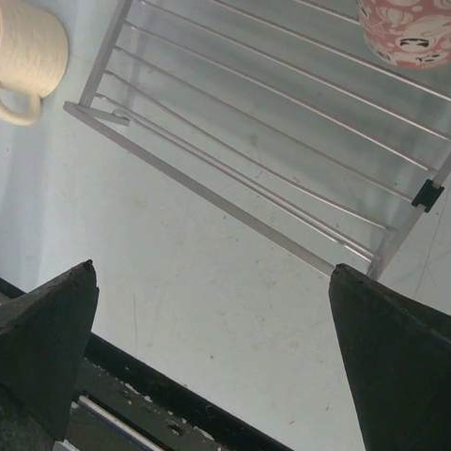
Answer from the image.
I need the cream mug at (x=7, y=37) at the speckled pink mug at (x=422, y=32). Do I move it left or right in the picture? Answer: Right.
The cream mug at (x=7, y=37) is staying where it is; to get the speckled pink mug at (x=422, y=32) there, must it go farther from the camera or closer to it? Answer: Farther.
